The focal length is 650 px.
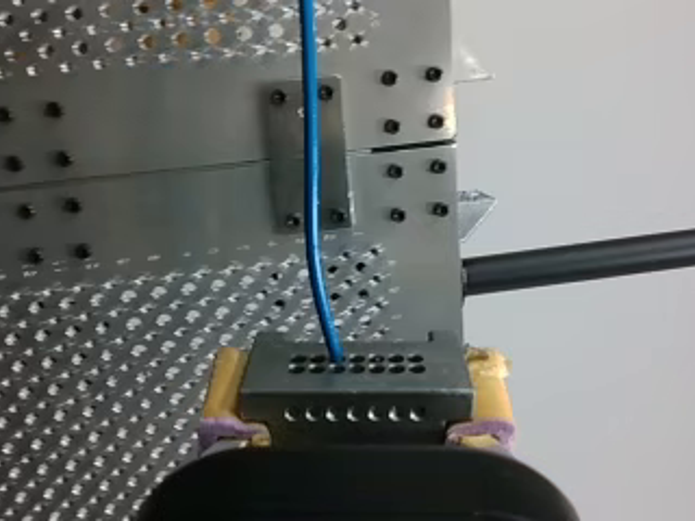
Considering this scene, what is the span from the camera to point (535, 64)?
473 millimetres

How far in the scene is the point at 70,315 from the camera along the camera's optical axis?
0.445 metres

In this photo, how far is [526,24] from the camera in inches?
18.28

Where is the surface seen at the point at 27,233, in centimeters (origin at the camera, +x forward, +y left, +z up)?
(42.9, 20.9, 1.8)

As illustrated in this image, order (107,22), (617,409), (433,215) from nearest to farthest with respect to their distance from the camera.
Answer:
(107,22)
(433,215)
(617,409)

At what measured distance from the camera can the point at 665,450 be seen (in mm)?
578

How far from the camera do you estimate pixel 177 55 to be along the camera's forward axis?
41.4cm

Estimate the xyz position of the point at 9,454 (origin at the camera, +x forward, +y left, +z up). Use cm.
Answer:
(46.4, 24.0, -13.8)

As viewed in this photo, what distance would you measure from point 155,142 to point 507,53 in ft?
0.831

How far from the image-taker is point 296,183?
43.7 centimetres

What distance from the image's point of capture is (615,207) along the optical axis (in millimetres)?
510

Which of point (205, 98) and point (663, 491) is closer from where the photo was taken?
point (205, 98)

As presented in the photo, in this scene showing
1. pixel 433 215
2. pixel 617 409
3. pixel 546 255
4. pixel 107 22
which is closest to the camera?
pixel 107 22

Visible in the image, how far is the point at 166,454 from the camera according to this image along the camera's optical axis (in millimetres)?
477

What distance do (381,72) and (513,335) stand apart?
0.245m

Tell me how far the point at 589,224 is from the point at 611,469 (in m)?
0.229

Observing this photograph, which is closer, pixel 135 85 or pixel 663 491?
pixel 135 85

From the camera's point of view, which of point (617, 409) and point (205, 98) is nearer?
point (205, 98)

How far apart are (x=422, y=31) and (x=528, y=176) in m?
0.142

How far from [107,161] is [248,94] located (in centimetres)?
10.1

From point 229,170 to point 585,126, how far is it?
0.263 metres

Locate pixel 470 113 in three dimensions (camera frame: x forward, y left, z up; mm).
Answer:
(491, -91, 109)

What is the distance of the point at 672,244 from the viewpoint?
0.514 m
